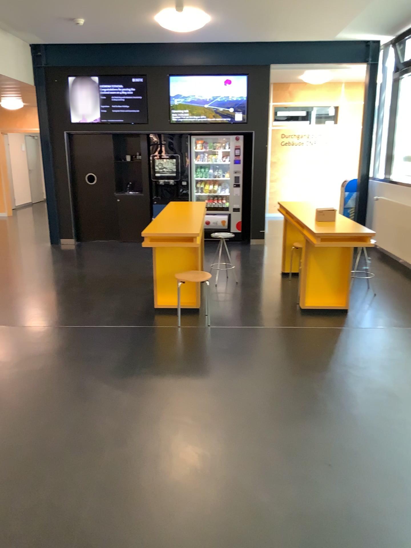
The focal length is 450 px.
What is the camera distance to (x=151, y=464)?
2365 millimetres

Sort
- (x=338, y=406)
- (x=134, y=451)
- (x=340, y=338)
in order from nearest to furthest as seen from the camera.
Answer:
(x=134, y=451)
(x=338, y=406)
(x=340, y=338)

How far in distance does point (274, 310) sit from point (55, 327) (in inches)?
83.7

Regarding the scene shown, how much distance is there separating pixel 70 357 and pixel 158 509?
177cm

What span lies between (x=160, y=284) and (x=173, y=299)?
0.20m

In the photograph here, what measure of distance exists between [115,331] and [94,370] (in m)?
0.74

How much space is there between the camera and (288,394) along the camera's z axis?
10.1 feet

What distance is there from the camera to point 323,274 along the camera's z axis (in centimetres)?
449

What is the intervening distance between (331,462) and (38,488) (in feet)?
4.86

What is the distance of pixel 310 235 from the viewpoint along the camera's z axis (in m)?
4.00

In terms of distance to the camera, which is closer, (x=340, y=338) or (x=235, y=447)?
(x=235, y=447)

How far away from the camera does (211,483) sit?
2.23m

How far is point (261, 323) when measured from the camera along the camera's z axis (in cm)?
432

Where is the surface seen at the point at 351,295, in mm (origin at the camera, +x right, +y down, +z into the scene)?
(1605, 301, 4984)

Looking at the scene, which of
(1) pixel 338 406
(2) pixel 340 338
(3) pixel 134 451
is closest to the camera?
(3) pixel 134 451

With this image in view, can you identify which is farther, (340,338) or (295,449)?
(340,338)

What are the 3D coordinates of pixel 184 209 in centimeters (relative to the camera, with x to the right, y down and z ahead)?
(-19, -53, 416)

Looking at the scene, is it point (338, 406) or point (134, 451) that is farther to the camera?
point (338, 406)

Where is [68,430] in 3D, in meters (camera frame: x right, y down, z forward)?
(-0.79, 0.95, 2.65)

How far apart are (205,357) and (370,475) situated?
1594 millimetres

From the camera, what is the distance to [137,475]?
90.0 inches

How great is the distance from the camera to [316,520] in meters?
2.02

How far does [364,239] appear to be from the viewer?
3.98 m
